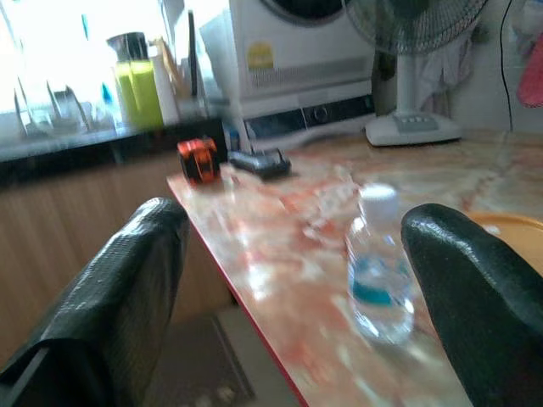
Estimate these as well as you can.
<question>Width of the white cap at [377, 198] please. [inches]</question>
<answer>roughly 1.2 inches</answer>
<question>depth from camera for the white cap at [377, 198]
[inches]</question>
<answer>roughly 10.6 inches</answer>
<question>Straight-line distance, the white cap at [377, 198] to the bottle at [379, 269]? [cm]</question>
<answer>roughly 5.8 centimetres</answer>
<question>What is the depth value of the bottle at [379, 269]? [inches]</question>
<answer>roughly 11.0 inches</answer>
